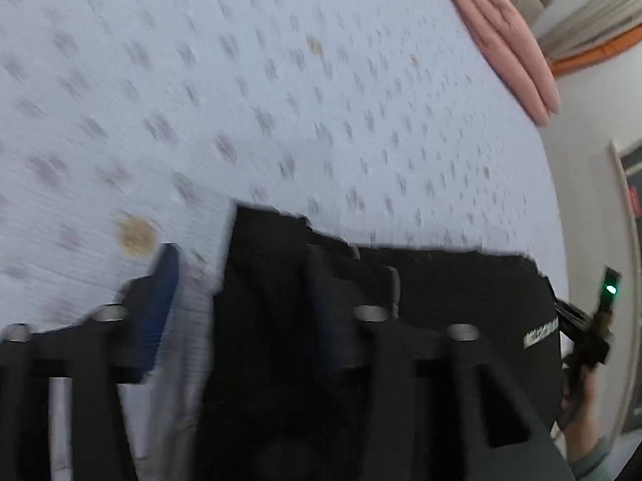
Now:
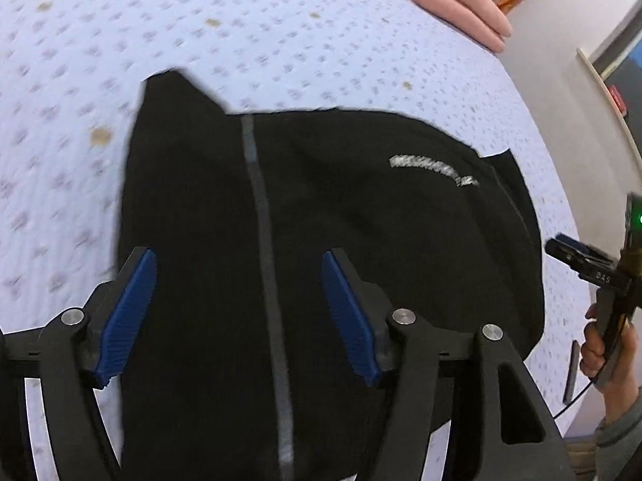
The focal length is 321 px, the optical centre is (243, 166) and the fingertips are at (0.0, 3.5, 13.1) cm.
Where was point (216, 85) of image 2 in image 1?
[320, 156]
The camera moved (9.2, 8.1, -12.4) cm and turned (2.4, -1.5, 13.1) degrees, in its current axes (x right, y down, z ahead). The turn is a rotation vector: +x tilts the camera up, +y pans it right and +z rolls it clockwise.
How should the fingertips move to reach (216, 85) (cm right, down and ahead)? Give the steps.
In image 1: (320, 156)
Lens distortion: small
Without the rotation = (320, 156) rotated by (-2.4, 1.5, -13.1) degrees = (326, 151)
Shift in x = 326 - 216 = 110 px
Pixels from centre = 326 - 243 = 83 px
Depth = (focal length * move right - pixels from centre * move ahead) / shift = (321 * 9.2 - 83 * (-12.4)) / 110 = (2953.2 - (-1029.2)) / 110 = 3982.4 / 110 = 36.2 cm
Right of the camera ~ -3.1 cm
Down from the camera ~ -9.4 cm
Offset = (right, down, depth) - fingertips = (-3.1, -9.4, 36.2) - (0.0, 3.5, 13.1) = (-3.1, -12.9, 23.1) cm
Between the fingers? no
